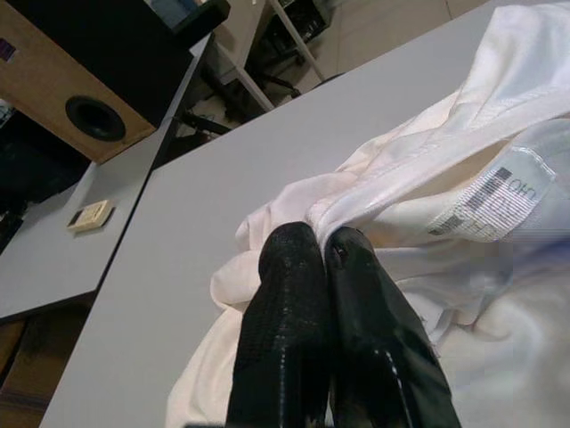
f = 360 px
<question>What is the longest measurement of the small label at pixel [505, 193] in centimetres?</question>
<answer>3</answer>
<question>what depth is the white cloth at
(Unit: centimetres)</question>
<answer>9</answer>
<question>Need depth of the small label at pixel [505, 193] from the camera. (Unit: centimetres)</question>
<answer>9</answer>
